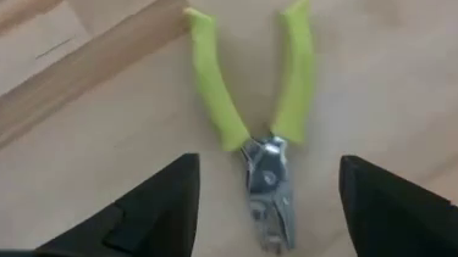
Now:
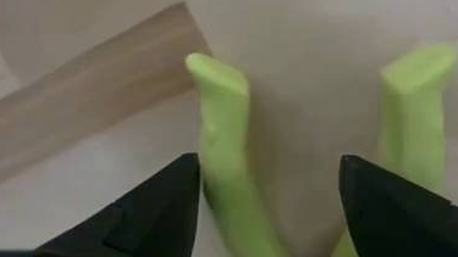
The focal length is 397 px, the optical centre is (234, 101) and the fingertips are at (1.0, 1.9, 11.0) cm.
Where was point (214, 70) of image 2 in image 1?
[198, 12]
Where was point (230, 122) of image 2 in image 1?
[207, 38]
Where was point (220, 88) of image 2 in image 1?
[202, 19]
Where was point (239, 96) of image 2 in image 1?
[211, 24]
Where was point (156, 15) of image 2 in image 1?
out of view
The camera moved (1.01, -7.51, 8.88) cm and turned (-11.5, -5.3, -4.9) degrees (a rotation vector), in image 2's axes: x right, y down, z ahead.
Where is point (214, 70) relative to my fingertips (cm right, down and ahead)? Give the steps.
Same point in image 1: (198, 12)
Lens distortion: small
Without the rotation = (198, 12) rotated by (11.5, 5.3, 4.9) degrees = (245, -78)
Shift in y = -78 - 70 = -148 px
Pixels from centre = -78 - 101 = -179 px
Depth = (focal length × move down - pixels from centre × move ahead) / shift = (397 × (-7.51) - (-179) × 8.88) / (-148) = (-2981.47 - (-1589.52)) / (-148) = -1391.95 / (-148) = 9.4 cm
Right of the camera = (x - centre x) × depth / focal length = (214 - 234) × 9.4 / 397 = -0.5 cm
Down from the camera = (y - centre y) × depth / focal length = (70 - 101) × 9.4 / 397 = -0.7 cm
From the fingertips = (right, down, depth) - fingertips = (-0.5, -0.7, 9.4) - (1.0, 1.9, 11.0) = (-1.5, -2.6, -1.6) cm
Between the fingers? no
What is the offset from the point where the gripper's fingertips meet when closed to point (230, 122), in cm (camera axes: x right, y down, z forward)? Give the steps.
Same point in image 1: (207, 38)
Lens distortion: small
Without the rotation = (207, 38) rotated by (11.5, 5.3, 4.9) degrees = (253, -48)
Shift in y = -48 - 122 = -170 px
Pixels from centre = -48 - 101 = -149 px
Depth = (focal length × move down - pixels from centre × move ahead) / shift = (397 × (-7.51) - (-149) × 8.88) / (-170) = (-2981.47 - (-1323.12)) / (-170) = -1658.35 / (-170) = 9.8 cm
Right of the camera = (x - centre x) × depth / focal length = (230 - 234) × 9.8 / 397 = -0.1 cm
Down from the camera = (y - centre y) × depth / focal length = (122 - 101) × 9.8 / 397 = 0.5 cm
From the fingertips = (right, down, depth) - fingertips = (-0.1, 0.5, 9.8) - (1.0, 1.9, 11.0) = (-1.1, -1.4, -1.2) cm
Between the fingers? maybe
